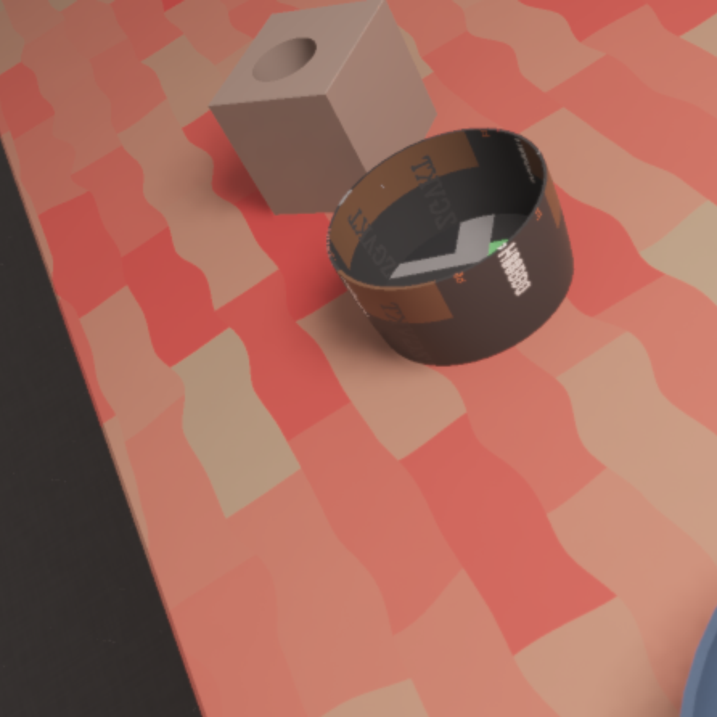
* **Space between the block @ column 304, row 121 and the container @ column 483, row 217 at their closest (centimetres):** 3.6
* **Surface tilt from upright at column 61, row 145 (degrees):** 90
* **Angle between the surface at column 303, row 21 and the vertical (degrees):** 90
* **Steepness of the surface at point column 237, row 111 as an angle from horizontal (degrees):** 89
